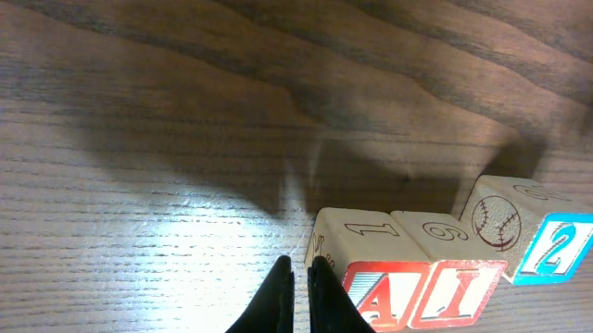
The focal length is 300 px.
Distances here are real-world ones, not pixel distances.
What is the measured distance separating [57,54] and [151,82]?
0.87 inches

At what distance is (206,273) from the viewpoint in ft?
0.36

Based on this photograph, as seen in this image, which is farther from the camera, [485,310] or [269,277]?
[485,310]

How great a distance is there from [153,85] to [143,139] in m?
0.02

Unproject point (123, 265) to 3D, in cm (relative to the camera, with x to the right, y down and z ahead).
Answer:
(-6.0, 3.4, 10.2)

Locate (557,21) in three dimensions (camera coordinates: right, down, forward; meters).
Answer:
(0.089, -0.050, 0.103)

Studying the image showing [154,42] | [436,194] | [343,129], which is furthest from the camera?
[436,194]

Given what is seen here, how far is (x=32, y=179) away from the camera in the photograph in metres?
0.09

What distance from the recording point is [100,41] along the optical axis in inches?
2.98

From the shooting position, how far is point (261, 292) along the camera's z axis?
0.236 ft

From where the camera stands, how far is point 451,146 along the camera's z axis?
4.48 inches

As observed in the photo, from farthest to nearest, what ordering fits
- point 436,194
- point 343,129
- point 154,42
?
point 436,194
point 343,129
point 154,42

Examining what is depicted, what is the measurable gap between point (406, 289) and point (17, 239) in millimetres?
120

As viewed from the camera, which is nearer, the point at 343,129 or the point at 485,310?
the point at 343,129

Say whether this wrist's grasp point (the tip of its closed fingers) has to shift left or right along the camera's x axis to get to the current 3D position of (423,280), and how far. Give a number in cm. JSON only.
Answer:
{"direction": "right", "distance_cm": 4.0}

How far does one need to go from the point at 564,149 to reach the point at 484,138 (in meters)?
0.04

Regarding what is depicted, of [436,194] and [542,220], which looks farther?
[436,194]

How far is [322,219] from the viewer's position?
107 millimetres

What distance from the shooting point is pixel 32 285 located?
0.320ft

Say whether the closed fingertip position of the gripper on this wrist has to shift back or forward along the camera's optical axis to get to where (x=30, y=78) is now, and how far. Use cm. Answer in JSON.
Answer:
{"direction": "back", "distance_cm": 2.0}

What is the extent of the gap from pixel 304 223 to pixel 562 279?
0.325 feet

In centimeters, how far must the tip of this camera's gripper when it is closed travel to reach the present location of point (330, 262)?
1.2

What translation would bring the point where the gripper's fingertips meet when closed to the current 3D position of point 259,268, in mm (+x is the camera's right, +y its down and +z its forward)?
(-14, 6, 21)

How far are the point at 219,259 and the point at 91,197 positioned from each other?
0.05 m

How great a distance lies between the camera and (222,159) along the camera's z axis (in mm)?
95

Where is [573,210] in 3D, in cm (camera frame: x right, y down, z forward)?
(9.4, 1.5, 10.2)

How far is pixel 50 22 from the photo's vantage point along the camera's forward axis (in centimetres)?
7.2
